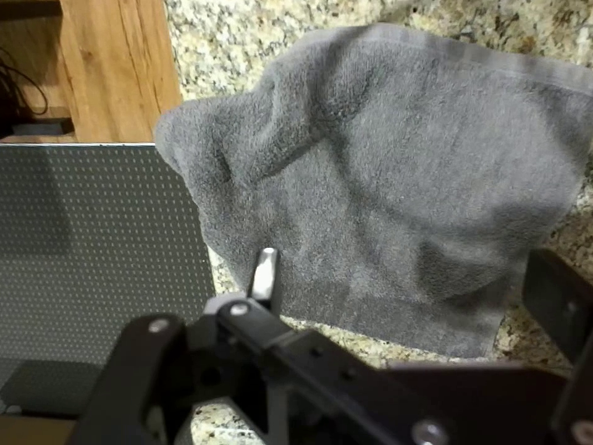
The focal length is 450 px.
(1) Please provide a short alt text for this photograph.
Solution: A rumpled grey towel lies on a speckled stone surface beside a dark dotted panel, with parts of a black gripper in the foreground.
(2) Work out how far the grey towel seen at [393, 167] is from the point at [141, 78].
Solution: In the real scene, the grey towel seen at [393, 167] and the point at [141, 78] are separated by 111.7 centimetres, point to point.
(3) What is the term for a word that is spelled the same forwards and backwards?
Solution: A palindrome
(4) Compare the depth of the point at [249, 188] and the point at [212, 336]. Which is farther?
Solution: Of the point at [249, 188] and the point at [212, 336], the more remote from the camera is the point at [249, 188].
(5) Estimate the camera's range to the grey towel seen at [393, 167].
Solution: In camera coordinates, the grey towel seen at [393, 167] has a depth of 37.0 centimetres.
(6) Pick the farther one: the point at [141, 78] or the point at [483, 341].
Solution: In this photo, of the point at [141, 78] and the point at [483, 341], the more distant one is the point at [141, 78].
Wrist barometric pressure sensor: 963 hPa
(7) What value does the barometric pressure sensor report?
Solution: The barometric pressure sensor reports 963 hPa.
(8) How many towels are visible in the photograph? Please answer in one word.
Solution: One
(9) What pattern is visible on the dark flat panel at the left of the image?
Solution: The panel is covered with small, light marks arranged in regular rows.
